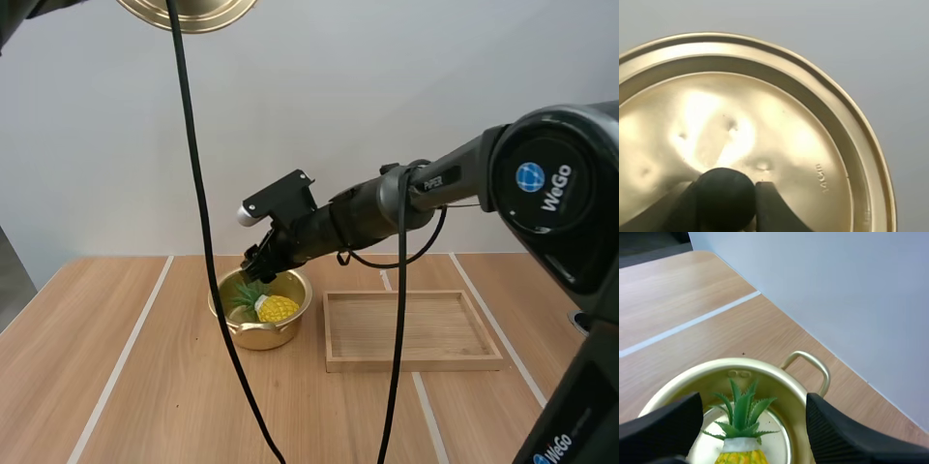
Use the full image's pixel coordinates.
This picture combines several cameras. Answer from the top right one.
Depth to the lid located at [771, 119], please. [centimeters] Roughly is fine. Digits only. 15
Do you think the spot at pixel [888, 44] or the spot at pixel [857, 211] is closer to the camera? spot at pixel [857, 211]
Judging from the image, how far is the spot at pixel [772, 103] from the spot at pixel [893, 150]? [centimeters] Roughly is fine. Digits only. 27
